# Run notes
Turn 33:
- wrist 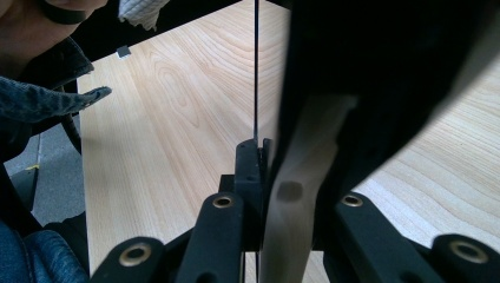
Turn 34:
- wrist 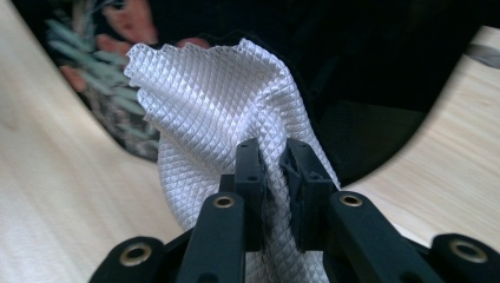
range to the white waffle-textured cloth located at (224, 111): 114 mm.
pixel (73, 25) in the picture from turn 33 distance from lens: 181 mm.
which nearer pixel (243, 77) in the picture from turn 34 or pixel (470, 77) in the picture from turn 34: Pixel (243, 77) in the picture from turn 34.
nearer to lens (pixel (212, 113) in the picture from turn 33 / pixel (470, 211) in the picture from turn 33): Pixel (470, 211) in the picture from turn 33.
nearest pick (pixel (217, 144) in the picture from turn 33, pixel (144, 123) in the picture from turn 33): Pixel (217, 144) in the picture from turn 33.
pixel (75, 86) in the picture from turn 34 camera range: 141 mm.
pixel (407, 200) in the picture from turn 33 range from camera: 174 mm.
